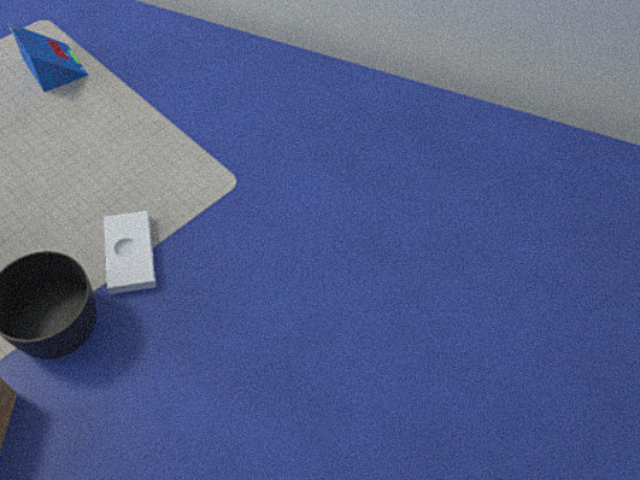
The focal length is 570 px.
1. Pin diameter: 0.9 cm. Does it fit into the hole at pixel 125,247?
Yes.
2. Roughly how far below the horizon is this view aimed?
Around 57 deg.
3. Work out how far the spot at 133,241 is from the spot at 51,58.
Around 21.0 cm.
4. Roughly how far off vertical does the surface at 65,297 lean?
Around 90 deg.
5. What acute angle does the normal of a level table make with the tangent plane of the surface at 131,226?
Around 90 deg.
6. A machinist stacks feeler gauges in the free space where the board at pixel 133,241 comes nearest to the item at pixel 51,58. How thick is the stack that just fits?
Around 16.8 cm.
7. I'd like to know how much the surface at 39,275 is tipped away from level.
Around 84 deg.
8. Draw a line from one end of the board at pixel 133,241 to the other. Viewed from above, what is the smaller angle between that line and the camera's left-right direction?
Around 76 deg.
